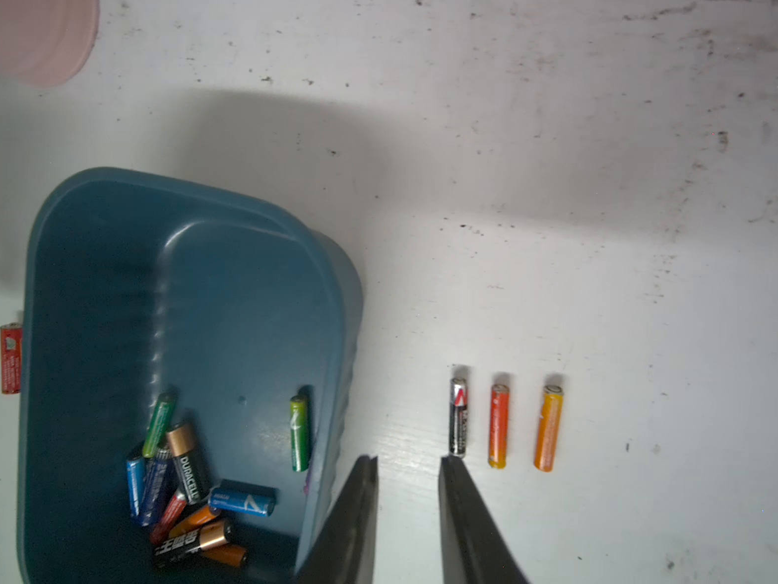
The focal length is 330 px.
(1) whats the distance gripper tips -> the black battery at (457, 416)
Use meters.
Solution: 0.100
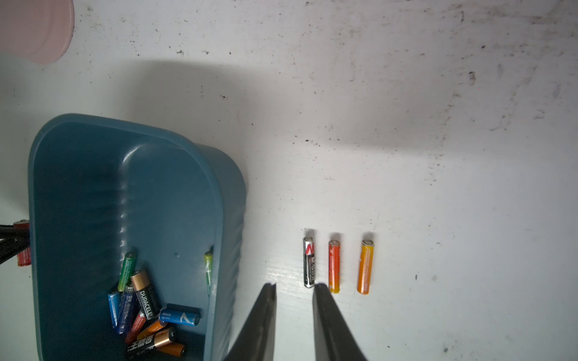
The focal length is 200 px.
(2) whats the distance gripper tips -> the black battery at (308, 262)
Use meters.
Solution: 0.088
